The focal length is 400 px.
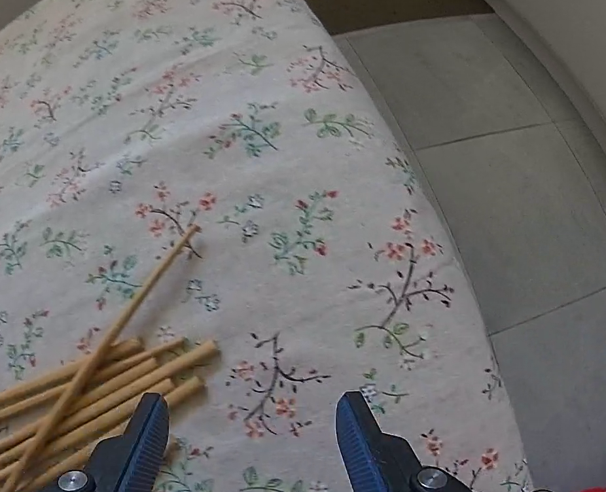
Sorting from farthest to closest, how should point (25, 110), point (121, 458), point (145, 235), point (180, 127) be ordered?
point (25, 110), point (180, 127), point (145, 235), point (121, 458)

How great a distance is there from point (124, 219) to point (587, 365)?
0.606 m

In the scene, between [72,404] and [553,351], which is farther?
[553,351]

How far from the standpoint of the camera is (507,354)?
48.4 cm

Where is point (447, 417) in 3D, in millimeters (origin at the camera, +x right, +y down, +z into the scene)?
(76, 84, 181)

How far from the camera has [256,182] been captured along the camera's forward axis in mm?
240

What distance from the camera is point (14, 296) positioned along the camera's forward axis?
235 millimetres

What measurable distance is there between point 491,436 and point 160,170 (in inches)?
10.03

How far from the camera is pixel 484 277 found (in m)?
0.526

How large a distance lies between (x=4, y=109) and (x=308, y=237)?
0.361 metres

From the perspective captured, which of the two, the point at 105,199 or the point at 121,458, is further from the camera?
the point at 105,199

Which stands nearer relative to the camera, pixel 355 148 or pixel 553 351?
pixel 355 148

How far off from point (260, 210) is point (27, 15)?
0.474 m

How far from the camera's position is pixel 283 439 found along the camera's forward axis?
187mm

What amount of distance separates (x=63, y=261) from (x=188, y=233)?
96mm

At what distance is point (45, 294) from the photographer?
0.232 meters

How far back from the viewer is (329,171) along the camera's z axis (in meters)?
0.236

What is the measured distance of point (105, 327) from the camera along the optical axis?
0.219 meters

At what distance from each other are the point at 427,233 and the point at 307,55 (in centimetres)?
16.0

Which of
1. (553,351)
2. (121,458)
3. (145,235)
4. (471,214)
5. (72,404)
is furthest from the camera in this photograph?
(471,214)

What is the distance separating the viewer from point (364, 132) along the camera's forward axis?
24.5 cm

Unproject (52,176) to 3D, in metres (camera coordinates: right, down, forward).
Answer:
(-0.198, -0.063, 0.275)

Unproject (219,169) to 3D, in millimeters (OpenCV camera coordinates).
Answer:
(-52, -49, 247)
